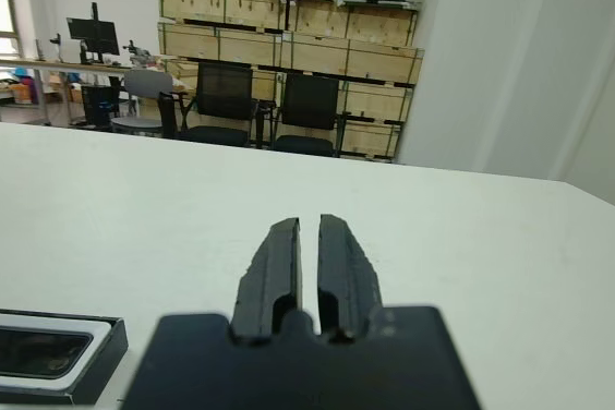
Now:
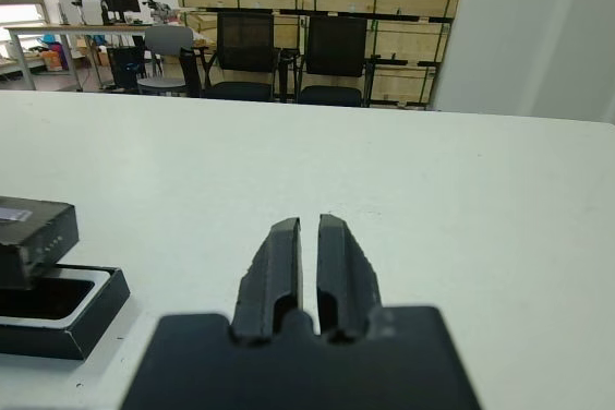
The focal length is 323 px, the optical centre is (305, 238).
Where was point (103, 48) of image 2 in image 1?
[76, 85]
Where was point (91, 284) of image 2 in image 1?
[89, 336]
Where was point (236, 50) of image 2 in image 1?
[214, 98]
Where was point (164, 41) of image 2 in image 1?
[143, 84]
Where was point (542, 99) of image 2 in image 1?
[495, 158]
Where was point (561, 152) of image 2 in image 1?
[530, 207]
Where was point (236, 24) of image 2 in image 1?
[215, 74]
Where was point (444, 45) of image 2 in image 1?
[407, 107]
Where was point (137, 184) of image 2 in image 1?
[128, 225]
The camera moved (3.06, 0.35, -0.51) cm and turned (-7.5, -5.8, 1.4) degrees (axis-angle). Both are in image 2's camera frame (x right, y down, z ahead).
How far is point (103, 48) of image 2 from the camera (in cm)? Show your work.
In image 1: (76, 85)
Lens distortion: small
Corrected for the turn = (76, 85) rotated by (7.5, 5.8, -1.4) degrees = (104, 48)
Shift in x = 104 − 103 = 1 px, too small to triangulate
Estimated depth ≈ 306.5 cm
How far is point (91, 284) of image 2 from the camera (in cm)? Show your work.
In image 1: (89, 336)
Lens distortion: small
Corrected for the turn = (89, 336) rotated by (7.5, 5.8, -1.4) degrees = (141, 291)
Shift in x = 141 − 91 = 50 px
Pixels from centre = 141 − 305 = -164 px
Depth = (focal length × move right − pixels from centre × move ahead) / shift = (323 × 3.06 − (-164) × (-0.51)) / 50 = (988.38 − 83.64) / 50 = 904.74 / 50 = 18.1 cm
